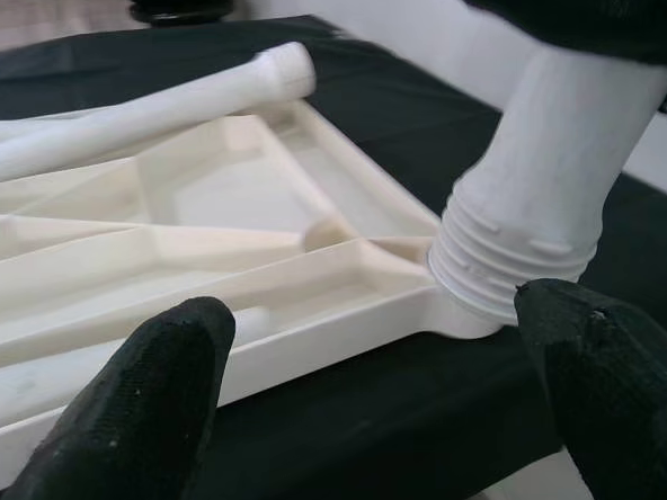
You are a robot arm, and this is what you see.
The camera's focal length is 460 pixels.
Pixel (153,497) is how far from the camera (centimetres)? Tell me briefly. Pixel (153,497) appears at a camera distance of 6.5 cm.
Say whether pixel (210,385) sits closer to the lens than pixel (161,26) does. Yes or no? yes
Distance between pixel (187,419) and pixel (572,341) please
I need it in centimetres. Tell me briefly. As the crow flies, pixel (187,419) to pixel (572,341) is 6.6 cm.
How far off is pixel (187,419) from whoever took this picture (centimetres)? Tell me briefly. Pixel (187,419) sits 7.4 cm from the camera.
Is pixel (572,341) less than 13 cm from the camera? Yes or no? yes
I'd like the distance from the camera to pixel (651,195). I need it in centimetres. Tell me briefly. Judging by eye, pixel (651,195) is 40.3 cm from the camera.
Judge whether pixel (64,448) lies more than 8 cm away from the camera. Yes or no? no
